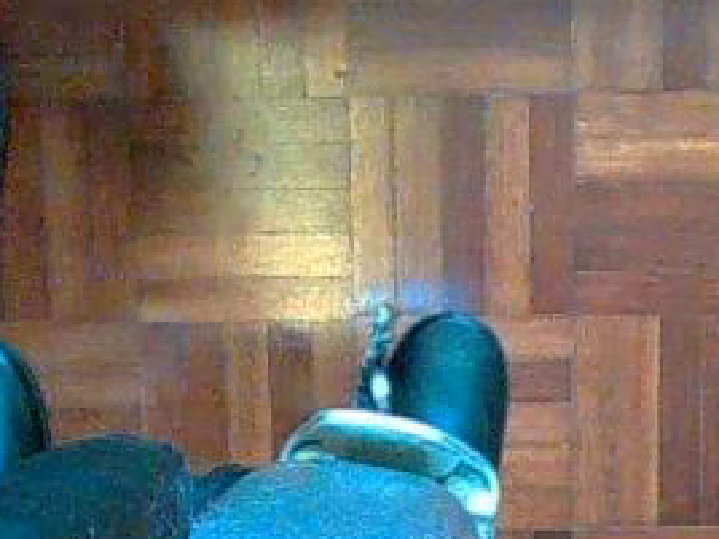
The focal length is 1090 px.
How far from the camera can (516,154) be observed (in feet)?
2.08

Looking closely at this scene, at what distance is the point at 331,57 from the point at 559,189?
0.15 m

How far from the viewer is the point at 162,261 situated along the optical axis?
2.175 ft

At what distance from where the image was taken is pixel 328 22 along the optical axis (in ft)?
2.12

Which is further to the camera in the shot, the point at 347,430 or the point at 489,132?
the point at 489,132

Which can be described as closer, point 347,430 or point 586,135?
point 347,430

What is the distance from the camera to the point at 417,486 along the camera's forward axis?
0.26 m

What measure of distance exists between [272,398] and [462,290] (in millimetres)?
129

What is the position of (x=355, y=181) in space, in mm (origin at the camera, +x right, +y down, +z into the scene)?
(-1, -50, 647)

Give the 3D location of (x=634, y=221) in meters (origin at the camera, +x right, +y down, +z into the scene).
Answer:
(0.160, -0.029, 0.627)

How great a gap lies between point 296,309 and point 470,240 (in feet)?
0.36

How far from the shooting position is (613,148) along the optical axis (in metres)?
0.63

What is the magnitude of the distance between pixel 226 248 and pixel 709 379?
0.29 m

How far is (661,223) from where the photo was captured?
62.5 cm

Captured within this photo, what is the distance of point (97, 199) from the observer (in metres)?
0.67

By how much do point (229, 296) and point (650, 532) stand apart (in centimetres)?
28.7

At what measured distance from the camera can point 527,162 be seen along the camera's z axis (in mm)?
634

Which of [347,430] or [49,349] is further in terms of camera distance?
[49,349]

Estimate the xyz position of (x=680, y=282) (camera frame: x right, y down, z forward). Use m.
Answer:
(0.187, 0.007, 0.624)

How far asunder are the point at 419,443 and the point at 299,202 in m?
0.33

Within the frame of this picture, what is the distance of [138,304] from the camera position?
0.67 meters
